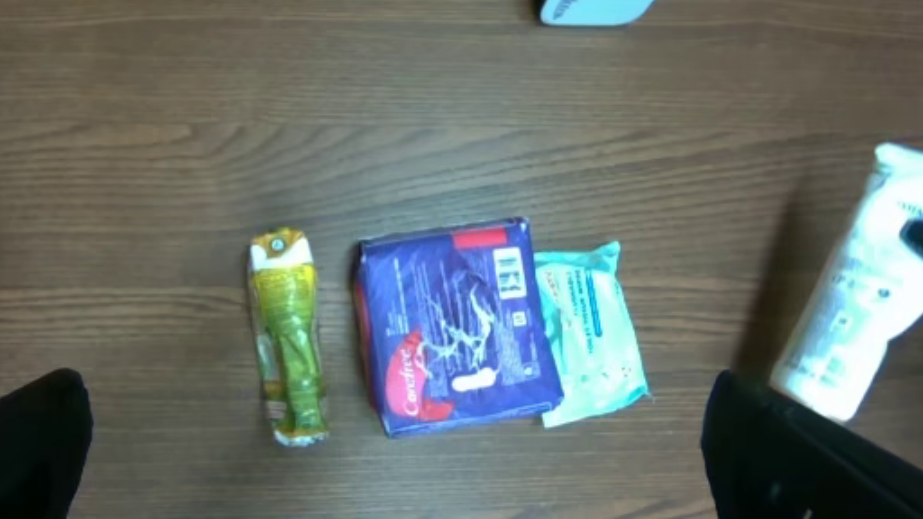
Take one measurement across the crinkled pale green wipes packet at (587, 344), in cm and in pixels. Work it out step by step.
Physical size ≈ 11.5 cm
Edge pixels: (574, 253), (597, 414)
Apparent size = √((597 - 574)² + (414 - 253)²) = 163 px
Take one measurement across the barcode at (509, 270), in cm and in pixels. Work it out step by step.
Physical size ≈ 3.4 cm
Edge pixels: (506, 247), (513, 297)
Apparent size = √((513 - 506)² + (297 - 247)²) = 50 px
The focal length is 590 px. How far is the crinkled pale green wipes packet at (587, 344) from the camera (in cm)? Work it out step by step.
Distance from the camera = focal length × physical size / apparent size = 590 × 11.5 / 163 = 41.6 cm
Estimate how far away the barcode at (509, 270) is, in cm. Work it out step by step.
Distance from the camera = focal length × physical size / apparent size = 590 × 3.4 / 50 = 40.1 cm
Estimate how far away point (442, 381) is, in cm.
37.3
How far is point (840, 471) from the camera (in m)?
0.065
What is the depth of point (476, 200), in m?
0.461
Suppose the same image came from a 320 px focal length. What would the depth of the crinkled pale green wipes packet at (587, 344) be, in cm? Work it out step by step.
Distance from the camera = focal length × physical size / apparent size = 320 × 11.5 / 163 = 22.6 cm
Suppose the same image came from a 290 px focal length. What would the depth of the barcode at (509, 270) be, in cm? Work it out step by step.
Distance from the camera = focal length × physical size / apparent size = 290 × 3.4 / 50 = 19.7 cm
